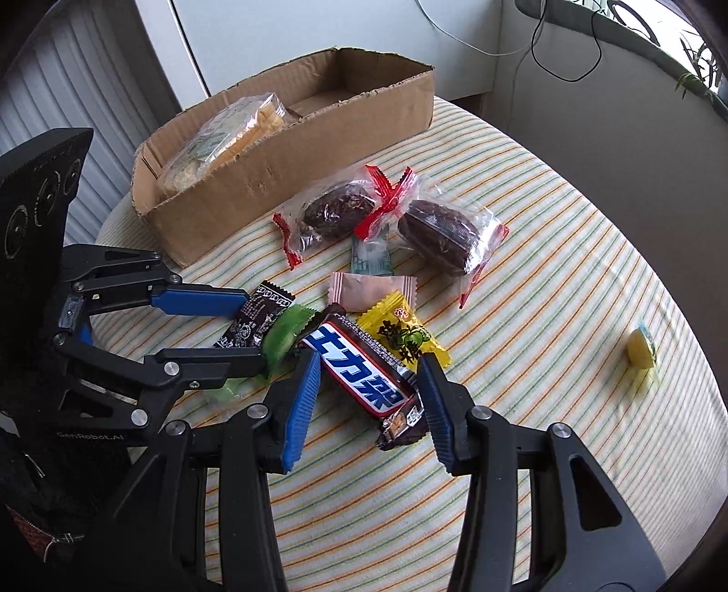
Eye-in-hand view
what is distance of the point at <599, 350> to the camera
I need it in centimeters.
12.4 cm

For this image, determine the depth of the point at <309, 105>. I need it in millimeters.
269 mm

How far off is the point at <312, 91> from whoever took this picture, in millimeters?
277 mm

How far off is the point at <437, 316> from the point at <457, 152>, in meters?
0.149 m

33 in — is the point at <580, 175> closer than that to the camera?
Yes

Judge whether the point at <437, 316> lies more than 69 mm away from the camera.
Yes

